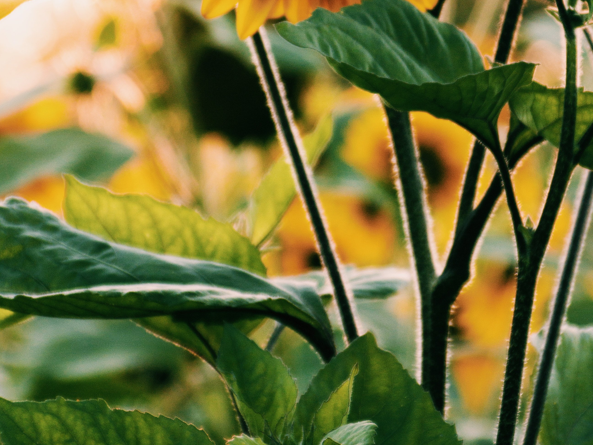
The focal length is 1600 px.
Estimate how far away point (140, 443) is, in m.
0.540
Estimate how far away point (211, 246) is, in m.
0.646
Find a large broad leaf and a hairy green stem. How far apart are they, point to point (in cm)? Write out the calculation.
Large broad leaf: pixel (411, 62), depth: about 54.2 cm
Hairy green stem: pixel (303, 174), depth: about 63.3 cm
Gap across the image: about 5.6 cm
Depth gap = 63.3 - 54.2 = 9.1 cm
Straight-line distance = sqrt(gap across the image^2 + depth gap^2) = sqrt(5.6^2 + 9.1^2) = 10.7 cm
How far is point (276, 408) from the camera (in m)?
0.559
